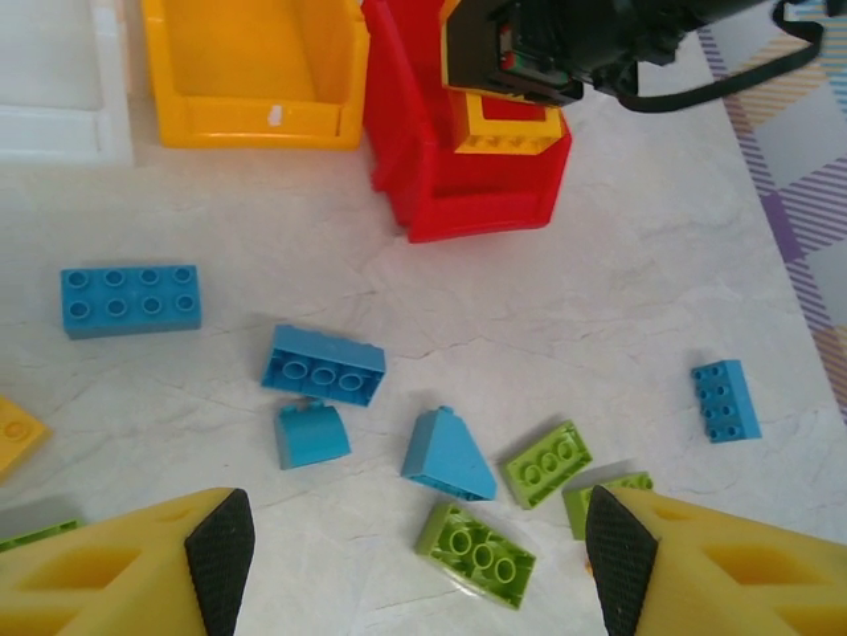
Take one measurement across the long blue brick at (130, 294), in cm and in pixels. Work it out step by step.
Actual size ≈ 3.4 cm
Opposite edges: (129, 267), (132, 333)
Apparent size = √((132 - 129)² + (333 - 267)²) = 66 px
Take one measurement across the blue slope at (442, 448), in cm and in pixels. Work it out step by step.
Actual size ≈ 4.7 cm
Opposite edges: (411, 438), (487, 463)
Apparent size = √((487 - 411)² + (463 - 438)²) = 80 px
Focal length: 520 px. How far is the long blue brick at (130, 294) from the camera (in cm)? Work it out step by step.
Distance = focal length · actual size / apparent size = 520 · 3.4 / 66 = 26.8 cm
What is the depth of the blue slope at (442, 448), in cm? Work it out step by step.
Distance = focal length · actual size / apparent size = 520 · 4.7 / 80 = 30.6 cm
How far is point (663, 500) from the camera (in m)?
0.081
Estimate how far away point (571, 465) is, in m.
0.351
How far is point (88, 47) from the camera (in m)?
0.316
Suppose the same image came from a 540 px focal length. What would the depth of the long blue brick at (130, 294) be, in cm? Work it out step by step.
Distance = focal length · actual size / apparent size = 540 · 3.4 / 66 = 27.8 cm
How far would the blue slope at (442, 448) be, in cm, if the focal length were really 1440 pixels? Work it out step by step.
Distance = focal length · actual size / apparent size = 1440 · 4.7 / 80 = 84.6 cm
